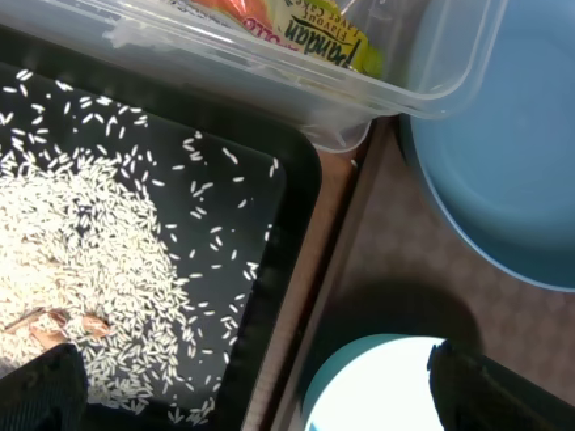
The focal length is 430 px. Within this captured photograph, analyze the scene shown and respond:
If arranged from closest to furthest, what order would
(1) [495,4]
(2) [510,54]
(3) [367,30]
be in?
(1) [495,4], (3) [367,30], (2) [510,54]

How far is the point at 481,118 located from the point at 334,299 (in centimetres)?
14.7

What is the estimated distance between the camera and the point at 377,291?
0.265m

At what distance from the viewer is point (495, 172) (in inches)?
11.01

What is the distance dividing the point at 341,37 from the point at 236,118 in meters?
0.073

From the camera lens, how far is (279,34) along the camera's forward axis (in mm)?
223

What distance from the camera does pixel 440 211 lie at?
22.2 cm

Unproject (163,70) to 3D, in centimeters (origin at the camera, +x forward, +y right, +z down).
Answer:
(21.2, -6.4, -7.4)

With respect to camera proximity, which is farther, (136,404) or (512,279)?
(512,279)

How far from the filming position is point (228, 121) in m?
0.232

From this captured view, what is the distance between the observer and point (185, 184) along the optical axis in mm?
240

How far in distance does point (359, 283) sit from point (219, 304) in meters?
0.085

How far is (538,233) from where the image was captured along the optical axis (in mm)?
282

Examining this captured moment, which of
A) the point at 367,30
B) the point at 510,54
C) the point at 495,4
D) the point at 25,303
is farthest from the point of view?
the point at 510,54

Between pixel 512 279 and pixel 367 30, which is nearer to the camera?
pixel 367 30

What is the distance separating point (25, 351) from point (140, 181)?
0.370 feet

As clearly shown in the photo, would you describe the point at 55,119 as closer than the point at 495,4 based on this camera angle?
No

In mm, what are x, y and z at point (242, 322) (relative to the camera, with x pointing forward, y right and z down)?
(248, -27, 63)

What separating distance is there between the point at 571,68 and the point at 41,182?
0.335 metres

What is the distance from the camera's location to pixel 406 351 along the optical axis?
252 mm

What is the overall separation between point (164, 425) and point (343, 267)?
0.456 ft

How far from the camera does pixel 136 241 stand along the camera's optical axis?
23.5 centimetres

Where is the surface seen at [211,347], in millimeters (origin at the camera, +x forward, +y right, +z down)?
(245, -44, 77)
